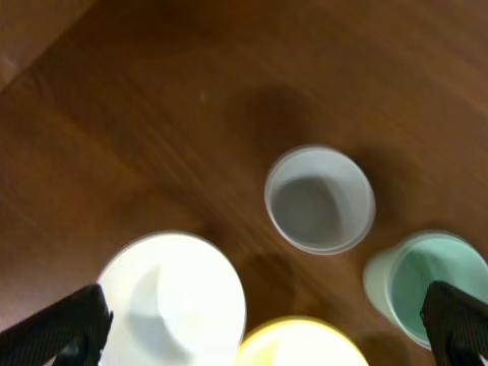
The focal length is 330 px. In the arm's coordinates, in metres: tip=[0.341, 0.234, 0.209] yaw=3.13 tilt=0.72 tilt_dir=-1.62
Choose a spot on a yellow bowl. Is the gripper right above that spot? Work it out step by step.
Yellow bowl: at (296, 341)
Going straight down, the gripper lands at: (259, 281)
Error right in the picture ≈ 0.033 m
Error up in the picture ≈ -0.049 m
Picture right, in the arm's axes = (cos(yaw), sin(yaw)) = (cos(3.13), sin(3.13)) = (-1.000, 0.012)
Picture up, in the arm's axes = (-sin(yaw), cos(yaw)) = (-0.012, -1.000)
Move = error right × picture right + error up × picture up = 0.033 × (-1.000, 0.012) + (-0.049) × (-0.012, -1.000) = (-0.032, 0.049) m
Goal = tip + move = (0.341, 0.234) + (-0.032, 0.049) = (0.309, 0.283) m
Length of the move = √((-0.032)² + 0.049²) = 0.059 m
Lined up (within 0.02 m)? 0.059 ≥ 0.02, so no
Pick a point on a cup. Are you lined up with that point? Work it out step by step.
Cup: at (319, 197)
Going straight down, the gripper lands at: (259, 281)
Error right in the picture ≈ 0.057 m
Error up in the picture ≈ 0.080 m
Picture right, in the arm's axes = (cos(yaw), sin(yaw)) = (cos(3.13), sin(3.13)) = (-1.000, 0.012)
Picture up, in the arm's axes = (-sin(yaw), cos(yaw)) = (-0.012, -1.000)
Move = error right × picture right + error up × picture up = 0.057 × (-1.000, 0.012) + 0.080 × (-0.012, -1.000) = (-0.058, -0.079) m
Goal = tip + move = (0.341, 0.234) + (-0.058, -0.079) = (0.283, 0.155) m
Length of the move = √((-0.058)² + (-0.079)²) = 0.098 m
Lined up (within 0.02 m)? 0.098 ≥ 0.02, so no
